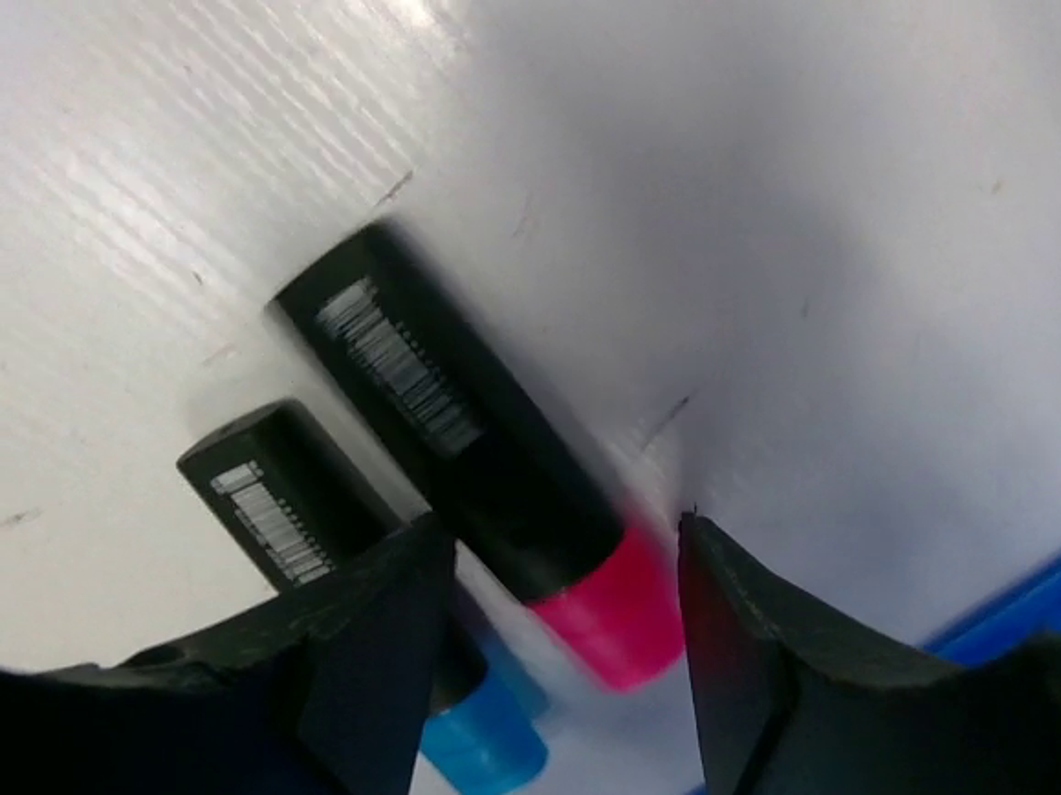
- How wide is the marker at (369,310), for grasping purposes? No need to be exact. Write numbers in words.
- Twenty-six millimetres.
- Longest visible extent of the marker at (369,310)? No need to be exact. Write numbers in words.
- One hundred one millimetres.
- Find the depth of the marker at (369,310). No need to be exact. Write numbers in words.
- One hundred eighteen millimetres.
